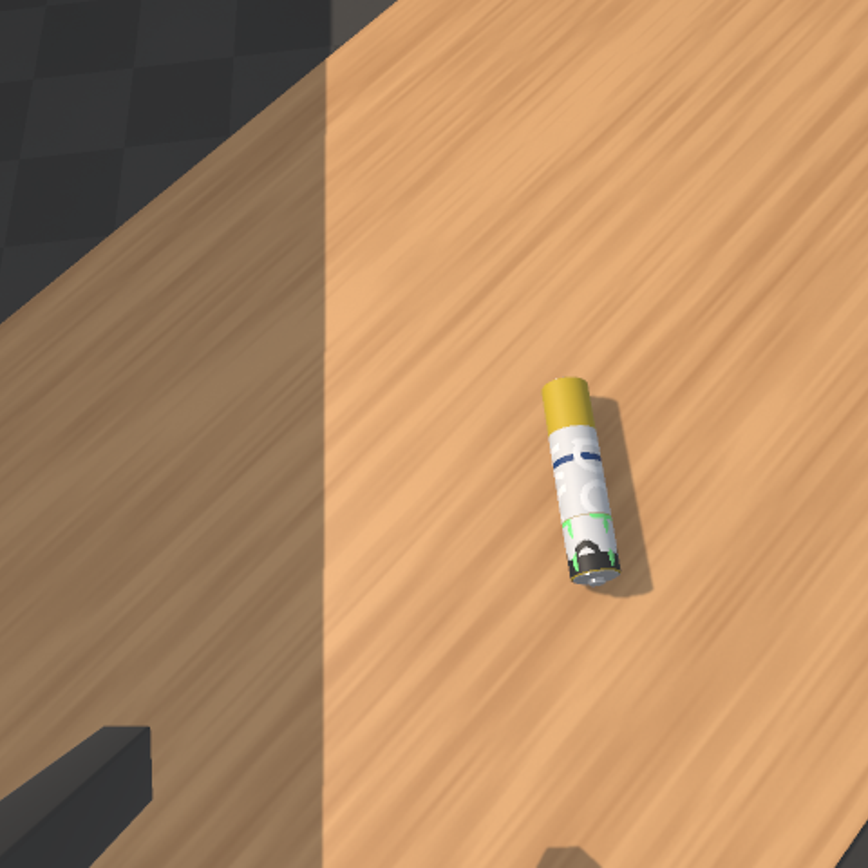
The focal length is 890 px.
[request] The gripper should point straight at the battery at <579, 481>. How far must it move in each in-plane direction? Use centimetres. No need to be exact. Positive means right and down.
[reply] (+0, -3)
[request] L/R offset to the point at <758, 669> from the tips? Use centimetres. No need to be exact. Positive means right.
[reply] +4
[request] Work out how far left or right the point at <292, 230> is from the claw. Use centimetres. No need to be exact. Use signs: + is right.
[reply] -7
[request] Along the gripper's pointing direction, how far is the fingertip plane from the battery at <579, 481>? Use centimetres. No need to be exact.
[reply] 7
